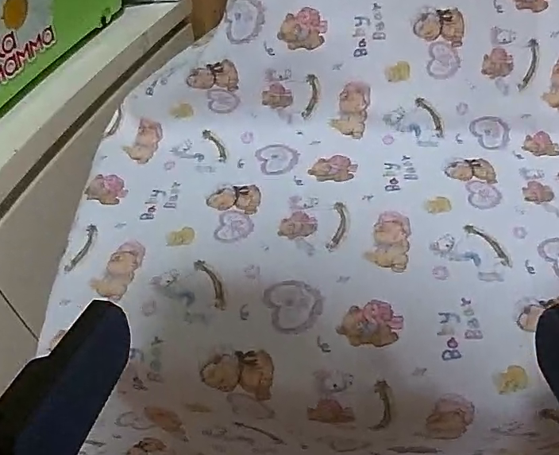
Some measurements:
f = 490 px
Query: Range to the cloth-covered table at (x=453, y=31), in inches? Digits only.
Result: 12.2
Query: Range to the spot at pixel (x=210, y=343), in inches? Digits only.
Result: 9.9
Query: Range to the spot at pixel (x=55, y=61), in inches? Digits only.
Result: 18.5
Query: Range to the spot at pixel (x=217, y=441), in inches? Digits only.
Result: 11.3
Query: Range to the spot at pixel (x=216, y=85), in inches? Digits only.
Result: 13.4
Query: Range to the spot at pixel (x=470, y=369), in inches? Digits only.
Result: 8.8
